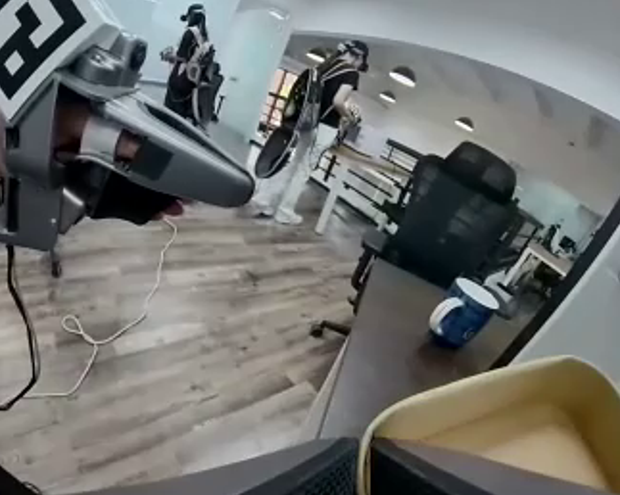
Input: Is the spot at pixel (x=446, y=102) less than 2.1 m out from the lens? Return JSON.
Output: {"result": false}
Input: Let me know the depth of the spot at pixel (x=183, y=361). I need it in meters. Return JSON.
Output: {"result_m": 1.107}
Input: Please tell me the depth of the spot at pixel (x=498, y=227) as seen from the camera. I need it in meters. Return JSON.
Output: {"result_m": 1.155}
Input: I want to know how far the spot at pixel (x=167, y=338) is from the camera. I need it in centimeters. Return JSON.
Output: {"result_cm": 118.4}
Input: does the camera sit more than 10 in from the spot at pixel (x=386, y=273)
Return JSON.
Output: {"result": true}
